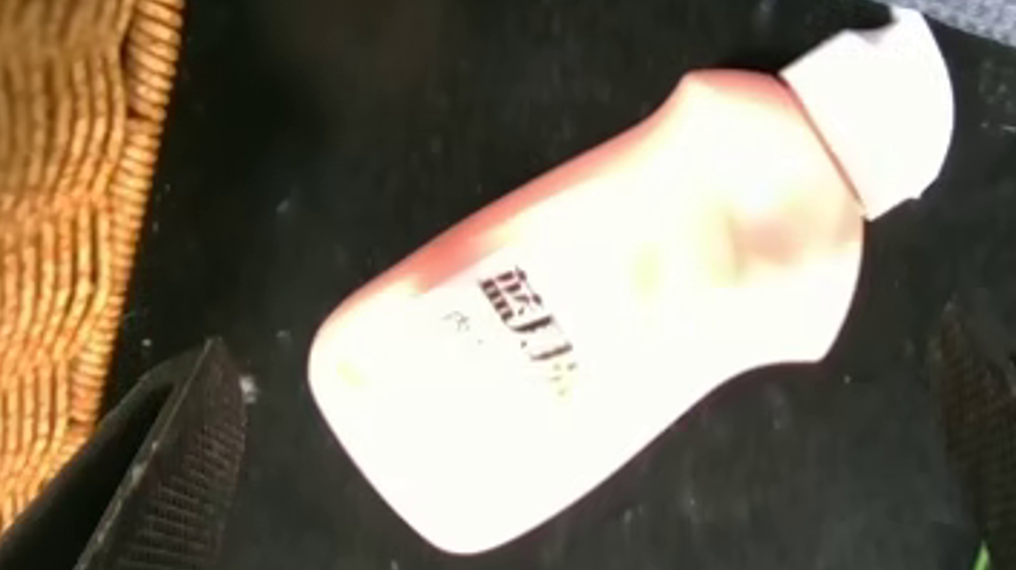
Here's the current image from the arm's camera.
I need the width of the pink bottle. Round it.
0.05 m
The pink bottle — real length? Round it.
0.11 m
